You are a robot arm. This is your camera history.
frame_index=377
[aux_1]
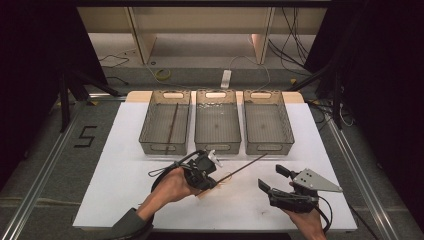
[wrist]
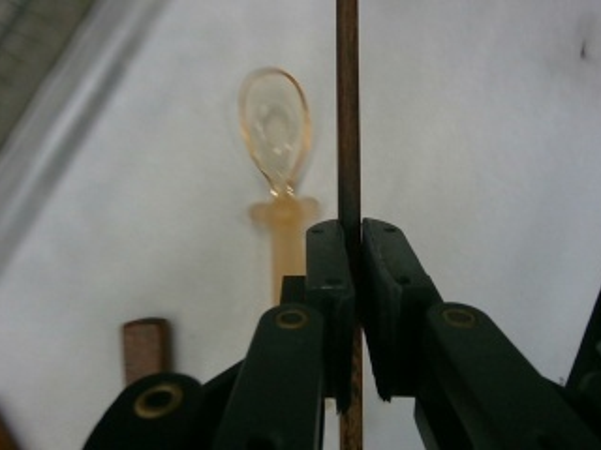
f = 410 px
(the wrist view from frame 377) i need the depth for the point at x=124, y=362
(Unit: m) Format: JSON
{"estimate_m": 0.148}
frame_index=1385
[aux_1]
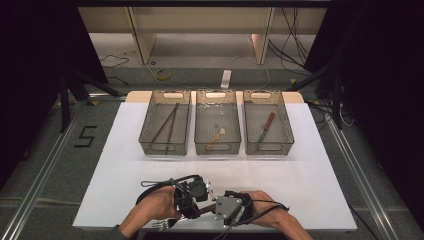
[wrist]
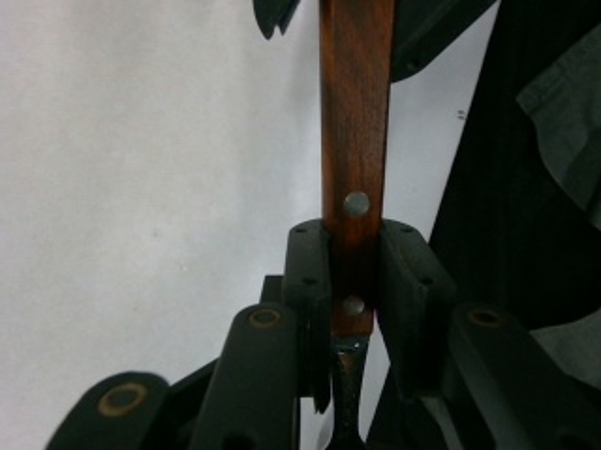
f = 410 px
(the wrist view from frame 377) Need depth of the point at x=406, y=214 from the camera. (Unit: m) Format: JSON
{"estimate_m": 0.170}
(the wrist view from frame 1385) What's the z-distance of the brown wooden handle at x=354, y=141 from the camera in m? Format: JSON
{"estimate_m": 0.077}
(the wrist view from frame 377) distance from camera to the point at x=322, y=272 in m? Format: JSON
{"estimate_m": 0.082}
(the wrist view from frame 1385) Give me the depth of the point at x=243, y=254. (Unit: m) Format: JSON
{"estimate_m": 0.136}
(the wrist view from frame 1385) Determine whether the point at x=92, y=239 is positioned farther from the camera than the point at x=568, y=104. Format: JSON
{"estimate": false}
